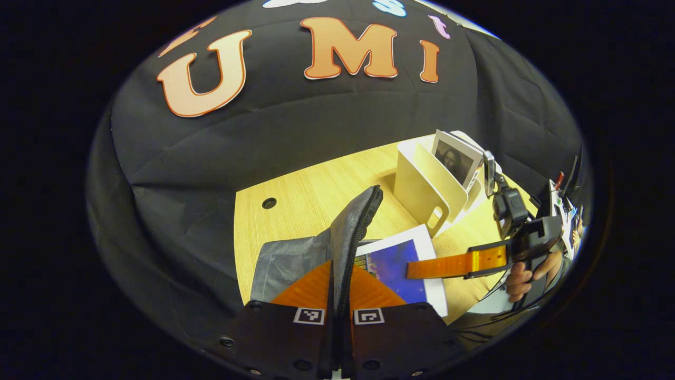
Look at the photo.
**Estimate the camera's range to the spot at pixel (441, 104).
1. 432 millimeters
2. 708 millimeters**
2

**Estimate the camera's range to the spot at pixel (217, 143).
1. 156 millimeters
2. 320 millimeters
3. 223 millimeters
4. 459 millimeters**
4

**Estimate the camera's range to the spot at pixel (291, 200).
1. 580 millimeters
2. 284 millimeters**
1

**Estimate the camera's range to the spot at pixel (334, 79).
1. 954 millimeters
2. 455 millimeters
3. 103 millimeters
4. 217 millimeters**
2

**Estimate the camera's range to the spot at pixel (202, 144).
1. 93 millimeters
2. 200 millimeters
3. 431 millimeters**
3

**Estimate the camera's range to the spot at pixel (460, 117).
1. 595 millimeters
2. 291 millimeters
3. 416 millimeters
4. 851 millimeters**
4

